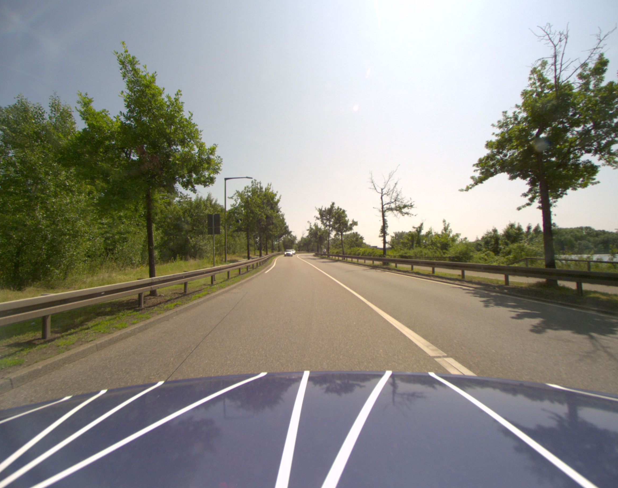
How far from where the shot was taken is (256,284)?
11.6m

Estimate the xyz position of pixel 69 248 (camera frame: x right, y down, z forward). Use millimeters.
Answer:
(-9305, 174, 9330)

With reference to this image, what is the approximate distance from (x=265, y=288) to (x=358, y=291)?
4006 millimetres

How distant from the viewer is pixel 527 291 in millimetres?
7800

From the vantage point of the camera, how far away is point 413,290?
897 centimetres

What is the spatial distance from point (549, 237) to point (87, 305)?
39.5 feet

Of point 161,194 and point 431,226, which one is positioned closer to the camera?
point 161,194

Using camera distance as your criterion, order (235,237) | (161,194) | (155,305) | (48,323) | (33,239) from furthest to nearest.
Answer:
(235,237) → (33,239) → (161,194) → (155,305) → (48,323)

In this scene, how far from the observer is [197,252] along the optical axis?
73.5 feet

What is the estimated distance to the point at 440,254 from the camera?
18.8 meters

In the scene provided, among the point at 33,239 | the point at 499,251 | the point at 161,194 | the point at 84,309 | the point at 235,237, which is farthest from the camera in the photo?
the point at 235,237

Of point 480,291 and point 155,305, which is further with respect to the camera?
point 480,291

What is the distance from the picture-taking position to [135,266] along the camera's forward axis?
14.4m

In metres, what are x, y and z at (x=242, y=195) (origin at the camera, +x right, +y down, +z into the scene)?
(-4.70, -3.42, 17.17)

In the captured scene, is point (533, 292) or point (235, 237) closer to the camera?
point (533, 292)

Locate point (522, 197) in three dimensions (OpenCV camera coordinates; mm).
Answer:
(8277, -1773, 9514)

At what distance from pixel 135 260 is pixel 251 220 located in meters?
7.52

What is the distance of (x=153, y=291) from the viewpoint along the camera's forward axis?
5.90 meters

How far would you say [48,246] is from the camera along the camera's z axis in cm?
994

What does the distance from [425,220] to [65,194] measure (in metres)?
27.9

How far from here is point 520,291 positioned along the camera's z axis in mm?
7629

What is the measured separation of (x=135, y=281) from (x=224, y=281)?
12.5 feet

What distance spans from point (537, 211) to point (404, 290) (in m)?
4.86
